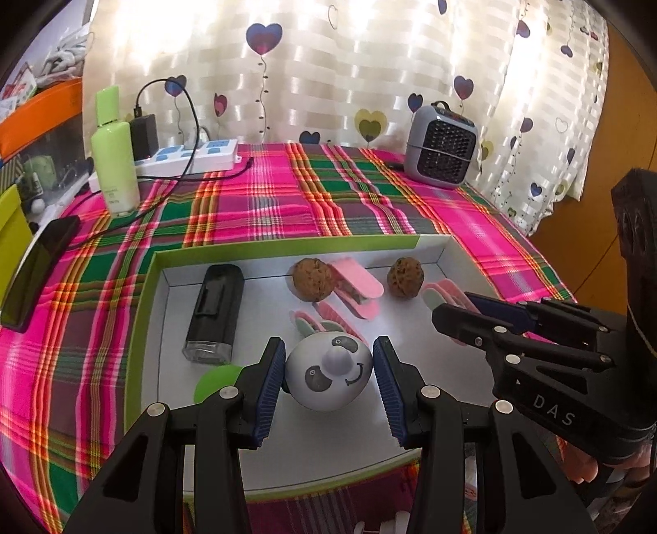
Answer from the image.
(1) Checking: how far is the point at column 196, row 267 from my camera right now?
Solution: Approximately 15.9 centimetres.
(2) At what distance from the camera does the point at column 469, row 341 appear?
Solution: About 11.7 centimetres.
(3) What's the distance to the point at column 295, row 484 from the camera position?
Solution: About 9.6 centimetres.
(4) Depth to the point at column 430, row 219, please.
Solution: About 28.6 centimetres from the camera.
